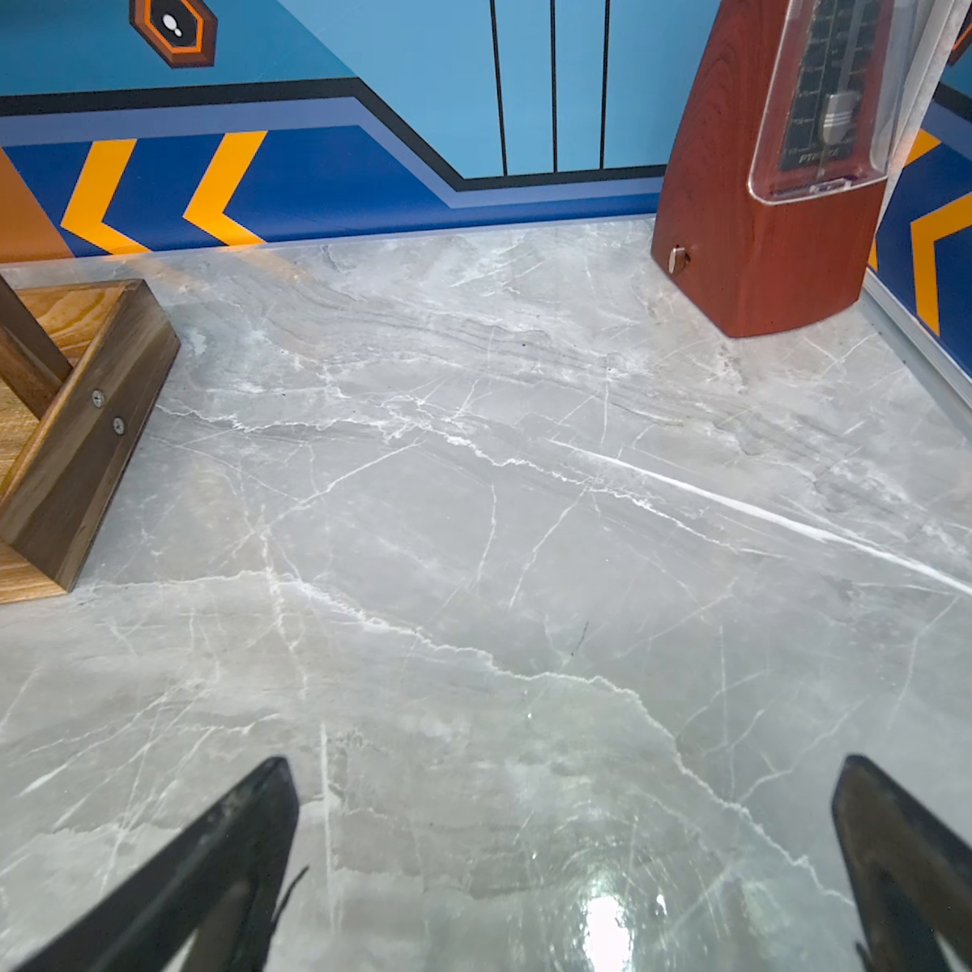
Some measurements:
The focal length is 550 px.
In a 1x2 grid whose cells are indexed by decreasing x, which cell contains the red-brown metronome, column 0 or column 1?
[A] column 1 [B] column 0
[B] column 0

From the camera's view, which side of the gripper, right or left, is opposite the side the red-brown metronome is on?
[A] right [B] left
[B] left

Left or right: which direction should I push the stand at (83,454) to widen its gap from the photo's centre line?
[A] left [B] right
[A] left

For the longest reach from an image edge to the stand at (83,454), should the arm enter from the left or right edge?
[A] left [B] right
[B] right

